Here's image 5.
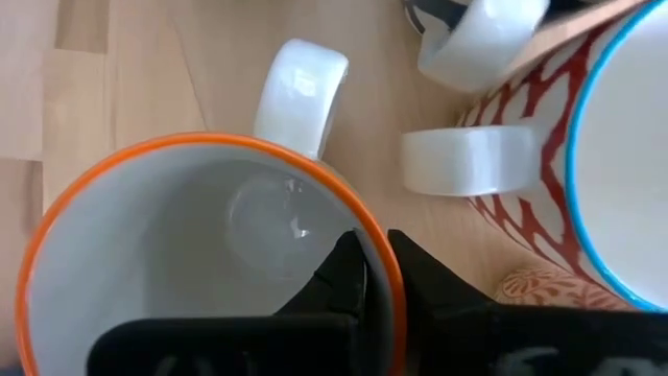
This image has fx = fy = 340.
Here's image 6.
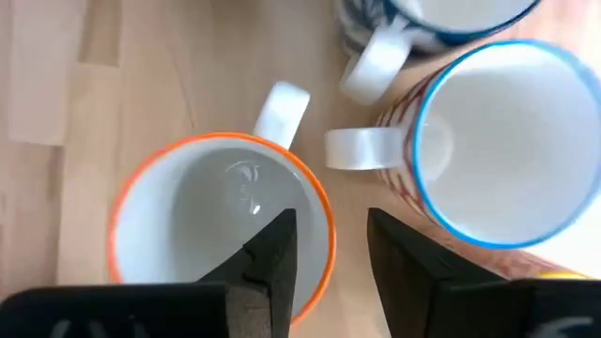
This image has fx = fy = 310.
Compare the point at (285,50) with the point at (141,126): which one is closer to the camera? point at (285,50)
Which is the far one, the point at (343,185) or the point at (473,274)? point at (343,185)
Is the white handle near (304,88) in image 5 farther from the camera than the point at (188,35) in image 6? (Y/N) N
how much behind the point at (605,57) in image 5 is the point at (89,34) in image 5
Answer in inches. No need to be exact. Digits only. 5
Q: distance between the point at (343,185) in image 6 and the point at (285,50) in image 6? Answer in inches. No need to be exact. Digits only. 4
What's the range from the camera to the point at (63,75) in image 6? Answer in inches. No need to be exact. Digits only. 10
